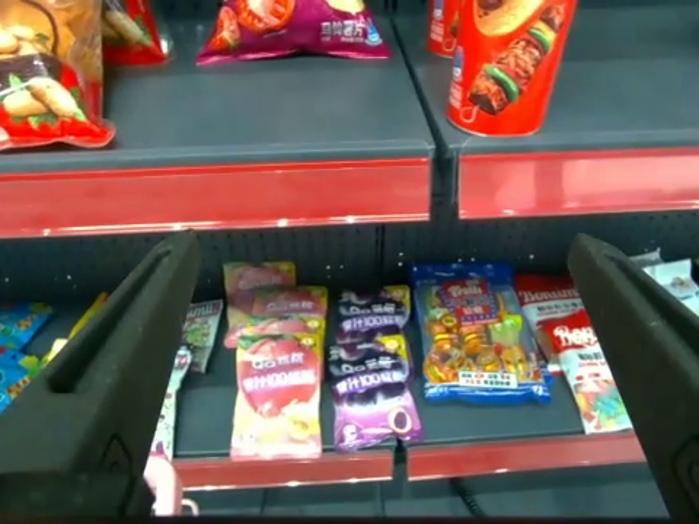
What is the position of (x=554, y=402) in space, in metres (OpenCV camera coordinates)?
(0.270, 0.187, 0.632)

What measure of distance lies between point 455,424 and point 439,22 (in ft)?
1.522

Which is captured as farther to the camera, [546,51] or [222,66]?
[222,66]

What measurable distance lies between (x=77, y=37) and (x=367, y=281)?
0.535 metres

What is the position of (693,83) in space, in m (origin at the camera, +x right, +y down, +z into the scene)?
(0.269, -0.140, 0.376)

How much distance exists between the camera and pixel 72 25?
13.16 inches

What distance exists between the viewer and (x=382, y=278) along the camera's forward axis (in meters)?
0.786

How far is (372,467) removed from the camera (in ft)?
1.964

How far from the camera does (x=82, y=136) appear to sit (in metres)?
0.312

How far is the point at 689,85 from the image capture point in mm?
374

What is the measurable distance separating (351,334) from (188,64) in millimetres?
420

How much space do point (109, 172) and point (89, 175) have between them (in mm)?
13

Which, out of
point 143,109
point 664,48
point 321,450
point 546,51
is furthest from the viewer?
point 321,450

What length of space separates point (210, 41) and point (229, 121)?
0.427 ft

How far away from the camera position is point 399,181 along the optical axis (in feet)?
1.007

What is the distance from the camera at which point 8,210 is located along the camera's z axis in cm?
30.9

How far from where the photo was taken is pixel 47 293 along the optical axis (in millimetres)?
804

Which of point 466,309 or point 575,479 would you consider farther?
point 575,479

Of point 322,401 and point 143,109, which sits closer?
point 143,109

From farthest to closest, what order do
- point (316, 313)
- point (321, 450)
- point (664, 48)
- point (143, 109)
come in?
point (316, 313), point (321, 450), point (664, 48), point (143, 109)

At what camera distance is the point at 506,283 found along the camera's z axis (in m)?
0.751

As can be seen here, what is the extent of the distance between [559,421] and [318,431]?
312 millimetres

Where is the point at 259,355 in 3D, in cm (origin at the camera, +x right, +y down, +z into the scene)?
(-12.4, 12.8, 64.7)
